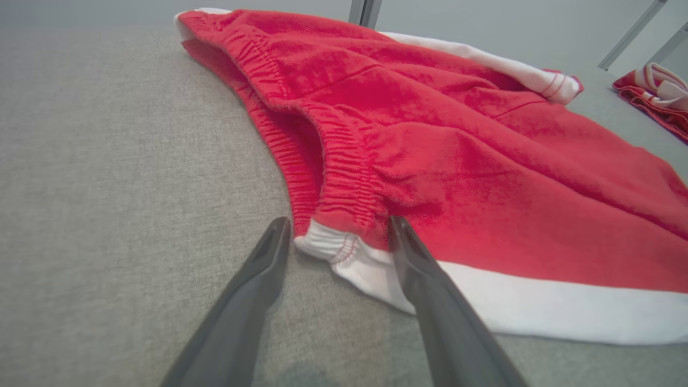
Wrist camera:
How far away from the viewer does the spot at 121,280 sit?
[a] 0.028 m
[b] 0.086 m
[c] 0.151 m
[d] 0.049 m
b
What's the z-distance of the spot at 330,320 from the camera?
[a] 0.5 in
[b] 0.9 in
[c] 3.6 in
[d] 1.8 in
c
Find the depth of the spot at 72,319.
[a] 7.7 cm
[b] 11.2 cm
a
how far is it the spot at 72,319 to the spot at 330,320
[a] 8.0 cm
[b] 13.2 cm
a
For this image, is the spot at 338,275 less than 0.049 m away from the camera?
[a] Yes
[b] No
b
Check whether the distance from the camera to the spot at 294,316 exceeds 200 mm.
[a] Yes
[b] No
b
